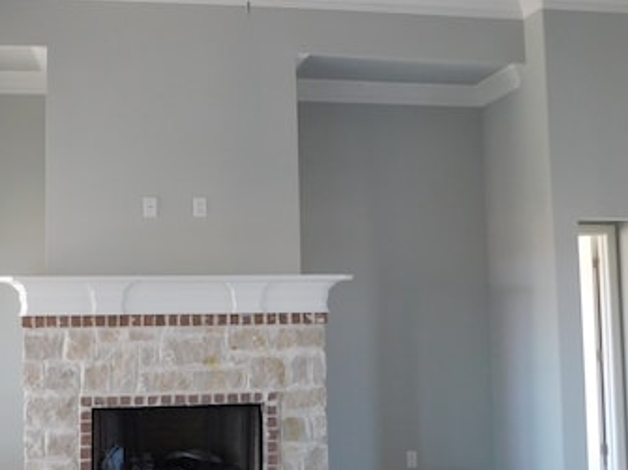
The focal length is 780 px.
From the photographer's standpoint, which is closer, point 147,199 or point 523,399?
point 147,199

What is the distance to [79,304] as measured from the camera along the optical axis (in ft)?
14.2

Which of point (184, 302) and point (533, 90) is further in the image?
point (533, 90)

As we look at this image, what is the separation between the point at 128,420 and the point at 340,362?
1.68 meters

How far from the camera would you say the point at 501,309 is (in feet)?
19.0

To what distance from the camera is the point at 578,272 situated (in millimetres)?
5100

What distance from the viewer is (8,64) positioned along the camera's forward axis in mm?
4939

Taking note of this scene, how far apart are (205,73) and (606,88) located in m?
2.61

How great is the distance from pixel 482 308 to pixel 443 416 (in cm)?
85

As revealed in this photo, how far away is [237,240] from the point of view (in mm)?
4697

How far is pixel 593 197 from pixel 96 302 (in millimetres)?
3183

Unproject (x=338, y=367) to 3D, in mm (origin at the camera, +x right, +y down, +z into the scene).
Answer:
(163, 954, 5649)

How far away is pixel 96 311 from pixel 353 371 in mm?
2095

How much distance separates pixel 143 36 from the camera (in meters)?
4.66

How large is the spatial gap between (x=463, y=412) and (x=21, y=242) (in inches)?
134

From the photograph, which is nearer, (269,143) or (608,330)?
(269,143)

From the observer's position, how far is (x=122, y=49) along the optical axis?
4.62 m

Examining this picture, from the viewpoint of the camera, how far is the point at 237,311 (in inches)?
179

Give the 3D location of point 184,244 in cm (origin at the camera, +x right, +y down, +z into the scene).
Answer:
(-78, 6, 461)

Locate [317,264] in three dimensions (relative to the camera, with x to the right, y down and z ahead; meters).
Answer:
(0.02, 0.22, 5.68)

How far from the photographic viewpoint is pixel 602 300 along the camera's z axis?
20.5ft
